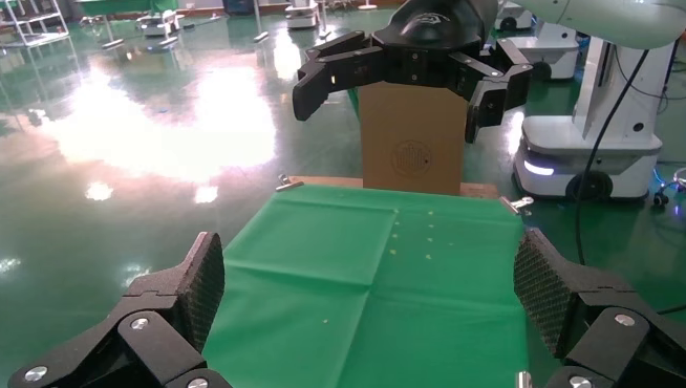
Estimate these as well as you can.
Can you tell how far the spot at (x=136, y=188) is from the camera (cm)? 254.4 centimeters
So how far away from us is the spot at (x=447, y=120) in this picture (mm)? 1567 millimeters
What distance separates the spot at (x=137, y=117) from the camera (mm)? 3428 millimeters
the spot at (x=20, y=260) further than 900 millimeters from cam Yes
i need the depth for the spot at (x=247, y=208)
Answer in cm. 237.8 centimeters
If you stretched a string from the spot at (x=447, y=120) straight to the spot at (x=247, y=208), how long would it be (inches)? 48.1 inches
